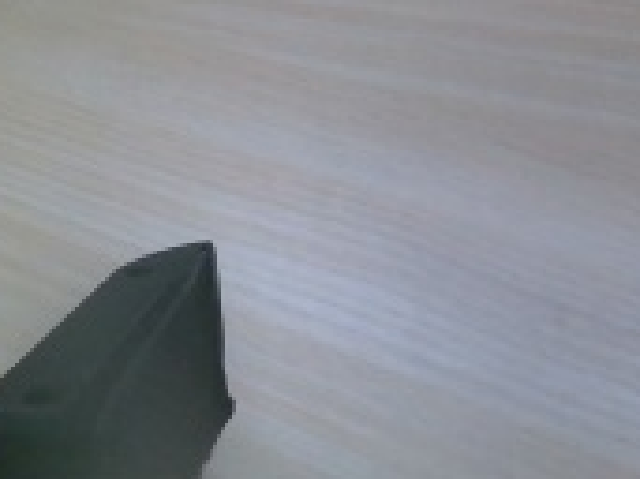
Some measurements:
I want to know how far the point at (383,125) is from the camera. 16.3 cm.
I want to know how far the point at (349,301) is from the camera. 15.0 cm.
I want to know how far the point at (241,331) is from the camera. 15.5 cm.
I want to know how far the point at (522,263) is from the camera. 14.1 cm.
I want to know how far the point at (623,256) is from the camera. 13.5 cm.
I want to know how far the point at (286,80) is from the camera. 17.6 cm.
